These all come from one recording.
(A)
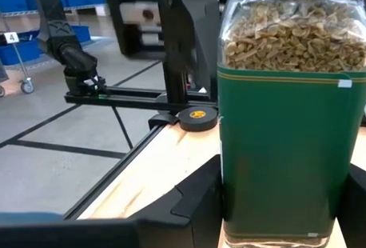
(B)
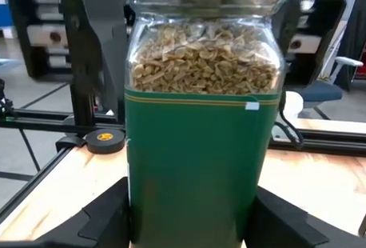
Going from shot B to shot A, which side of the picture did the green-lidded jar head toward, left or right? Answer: right
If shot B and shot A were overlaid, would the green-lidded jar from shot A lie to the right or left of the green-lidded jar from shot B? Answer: right
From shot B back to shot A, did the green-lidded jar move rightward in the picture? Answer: yes
